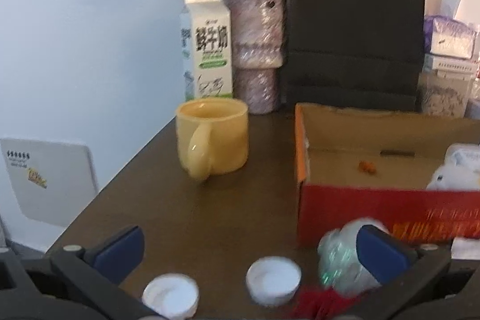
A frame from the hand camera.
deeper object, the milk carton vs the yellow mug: The milk carton.
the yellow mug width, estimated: 9.2 cm.
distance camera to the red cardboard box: 47.8 cm.
